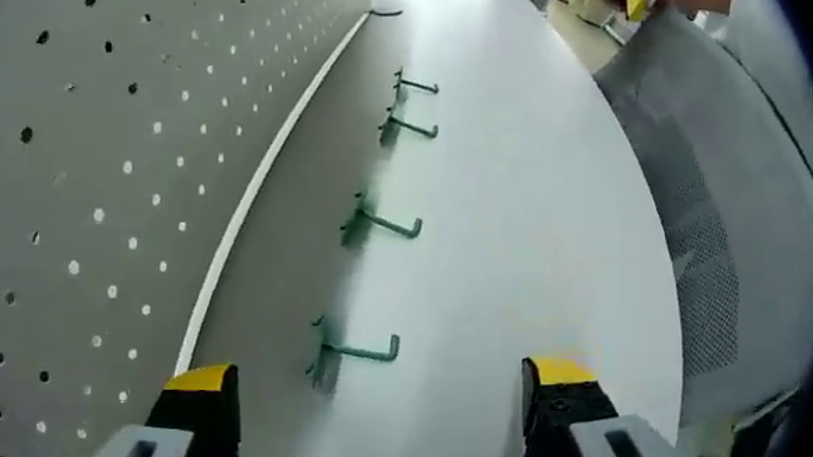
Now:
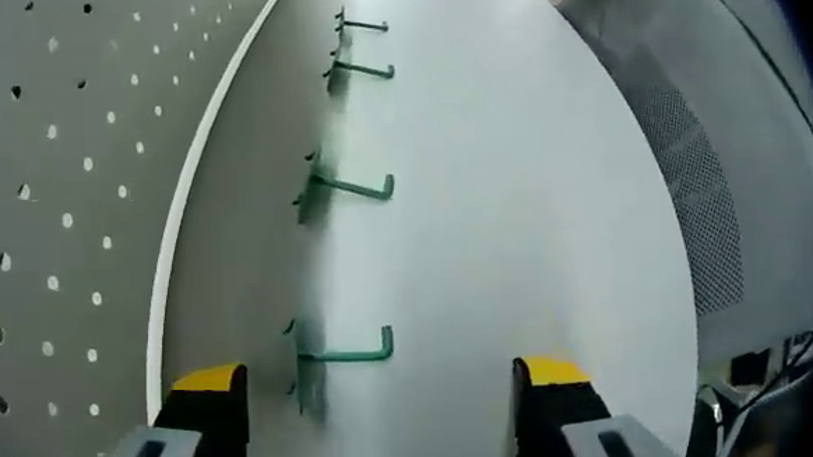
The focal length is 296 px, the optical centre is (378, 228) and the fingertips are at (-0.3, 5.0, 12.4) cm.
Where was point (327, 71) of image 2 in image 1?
[382, 125]
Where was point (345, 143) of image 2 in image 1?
[388, 187]
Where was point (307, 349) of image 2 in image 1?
[329, 341]
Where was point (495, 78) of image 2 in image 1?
[524, 145]
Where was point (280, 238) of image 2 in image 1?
[323, 253]
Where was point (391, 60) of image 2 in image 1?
[437, 121]
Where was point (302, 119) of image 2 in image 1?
[355, 162]
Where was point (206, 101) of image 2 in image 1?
[265, 149]
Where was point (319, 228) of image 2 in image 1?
[356, 252]
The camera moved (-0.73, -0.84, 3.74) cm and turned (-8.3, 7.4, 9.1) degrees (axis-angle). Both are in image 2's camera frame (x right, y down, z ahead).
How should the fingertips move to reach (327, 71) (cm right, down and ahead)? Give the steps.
In image 1: (382, 125)
Lens distortion: too large to triangulate
Depth by eye ≈ 17.8 cm
Right of the camera ≈ -3.4 cm
Down from the camera ≈ -10.6 cm
From the fingertips = (right, down, depth) - fingertips = (-3.4, -10.6, 17.8) - (-0.3, 5.0, 12.4) = (-3.1, -15.6, 5.4) cm
Would closing now pinch that exact spot? no
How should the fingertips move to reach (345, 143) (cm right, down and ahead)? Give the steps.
In image 1: (388, 187)
Lens distortion: small
Corrected for the turn = (388, 187) rotated by (8.3, -7.4, -9.1) degrees = (339, 144)
Parallax in x = 339 - 345 = -6 px, too small to triangulate
Depth by eye ≈ 16.5 cm
Right of the camera ≈ -1.9 cm
Down from the camera ≈ -4.9 cm
From the fingertips = (right, down, depth) - fingertips = (-1.9, -4.9, 16.5) - (-0.3, 5.0, 12.4) = (-1.6, -9.9, 4.1) cm
Would closing now pinch that exact spot? no
